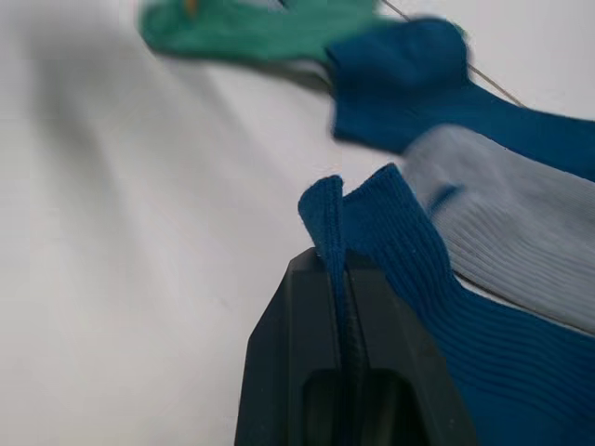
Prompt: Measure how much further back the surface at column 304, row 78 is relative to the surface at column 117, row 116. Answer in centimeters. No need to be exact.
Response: 3 cm

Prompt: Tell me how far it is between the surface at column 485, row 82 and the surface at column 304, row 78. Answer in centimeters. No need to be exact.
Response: 12 cm

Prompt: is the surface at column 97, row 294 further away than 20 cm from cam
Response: No

